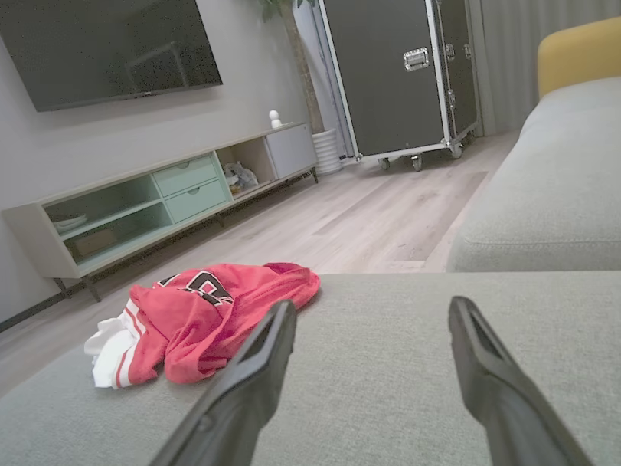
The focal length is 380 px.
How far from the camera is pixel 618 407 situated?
0.175 metres

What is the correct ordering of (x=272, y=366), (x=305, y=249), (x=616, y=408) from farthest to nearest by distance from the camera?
(x=305, y=249) → (x=616, y=408) → (x=272, y=366)

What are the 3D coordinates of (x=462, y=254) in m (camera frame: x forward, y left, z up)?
(0.577, -0.242, -0.033)

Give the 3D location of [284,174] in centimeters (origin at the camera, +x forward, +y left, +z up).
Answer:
(290.9, 18.1, 42.2)

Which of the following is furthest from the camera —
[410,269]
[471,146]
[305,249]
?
[471,146]

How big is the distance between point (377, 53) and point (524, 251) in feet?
7.663

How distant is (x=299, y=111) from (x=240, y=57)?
687 mm

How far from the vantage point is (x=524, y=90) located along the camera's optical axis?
3.042 meters

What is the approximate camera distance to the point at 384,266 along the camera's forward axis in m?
1.359

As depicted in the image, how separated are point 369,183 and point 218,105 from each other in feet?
3.946

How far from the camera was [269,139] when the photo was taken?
2.801 meters

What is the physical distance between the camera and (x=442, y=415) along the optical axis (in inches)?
8.32

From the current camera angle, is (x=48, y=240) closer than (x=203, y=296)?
No

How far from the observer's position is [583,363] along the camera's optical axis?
0.697 feet

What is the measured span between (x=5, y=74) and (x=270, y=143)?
1397mm

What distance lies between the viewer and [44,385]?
1.468 feet

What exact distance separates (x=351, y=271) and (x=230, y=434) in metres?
1.340

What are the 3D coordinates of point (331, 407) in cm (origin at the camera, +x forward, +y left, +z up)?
(25.1, -1.3, -12.1)

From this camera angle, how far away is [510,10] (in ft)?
9.621

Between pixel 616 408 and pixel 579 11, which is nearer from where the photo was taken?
pixel 616 408

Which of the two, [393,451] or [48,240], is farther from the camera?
[48,240]

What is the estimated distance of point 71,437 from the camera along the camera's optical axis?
328mm

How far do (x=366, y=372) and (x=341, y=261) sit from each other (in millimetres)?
1238
